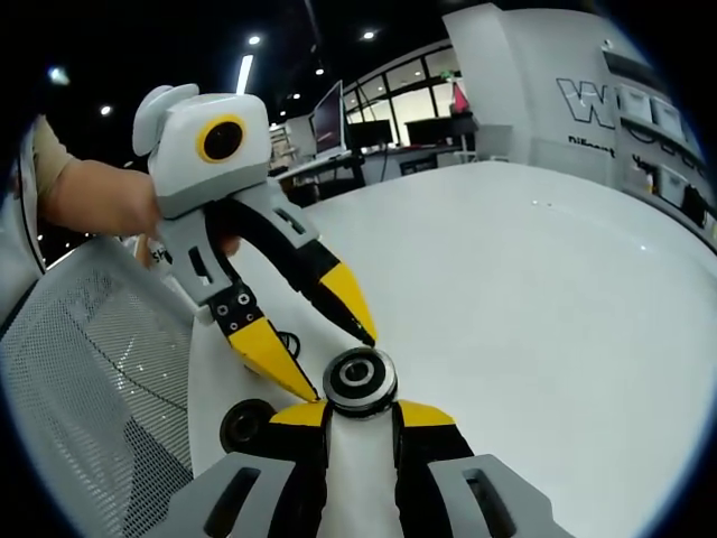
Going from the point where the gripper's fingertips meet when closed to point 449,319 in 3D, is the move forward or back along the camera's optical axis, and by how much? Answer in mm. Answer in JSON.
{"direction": "forward", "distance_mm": 45}

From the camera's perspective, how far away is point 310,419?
86 mm

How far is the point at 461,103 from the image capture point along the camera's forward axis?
165.8 centimetres

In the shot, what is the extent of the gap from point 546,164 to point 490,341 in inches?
45.42

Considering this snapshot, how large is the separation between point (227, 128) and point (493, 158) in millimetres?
2147

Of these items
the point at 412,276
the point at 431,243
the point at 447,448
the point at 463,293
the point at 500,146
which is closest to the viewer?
the point at 447,448

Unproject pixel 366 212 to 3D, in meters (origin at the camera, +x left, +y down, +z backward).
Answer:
(-0.010, -0.139, -0.441)

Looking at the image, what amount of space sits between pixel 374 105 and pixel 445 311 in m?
4.570

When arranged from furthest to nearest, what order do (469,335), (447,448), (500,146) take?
(500,146)
(469,335)
(447,448)

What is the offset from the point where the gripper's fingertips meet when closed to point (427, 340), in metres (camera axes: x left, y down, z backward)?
(-0.042, -0.023, -0.033)

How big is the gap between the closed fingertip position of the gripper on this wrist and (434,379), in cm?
4.1

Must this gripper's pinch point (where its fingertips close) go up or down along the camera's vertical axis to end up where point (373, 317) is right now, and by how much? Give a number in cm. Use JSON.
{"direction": "up", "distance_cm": 3.5}

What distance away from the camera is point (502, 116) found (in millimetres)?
1498

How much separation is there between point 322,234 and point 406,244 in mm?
155

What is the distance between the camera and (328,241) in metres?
0.349

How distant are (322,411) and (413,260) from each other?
19.4cm

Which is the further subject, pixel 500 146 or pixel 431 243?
pixel 500 146

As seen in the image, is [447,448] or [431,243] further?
[431,243]

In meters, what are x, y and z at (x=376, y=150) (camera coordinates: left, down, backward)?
(-0.165, -1.427, -2.237)

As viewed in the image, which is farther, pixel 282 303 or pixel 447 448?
pixel 282 303

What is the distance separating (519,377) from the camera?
0.374 ft

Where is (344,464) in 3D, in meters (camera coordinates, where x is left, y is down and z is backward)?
(0.009, 0.093, -0.097)

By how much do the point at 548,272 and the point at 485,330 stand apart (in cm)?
11.2

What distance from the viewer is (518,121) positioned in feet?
4.637

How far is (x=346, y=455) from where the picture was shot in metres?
0.102

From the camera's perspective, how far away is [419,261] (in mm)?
249

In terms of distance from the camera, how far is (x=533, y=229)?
0.862ft
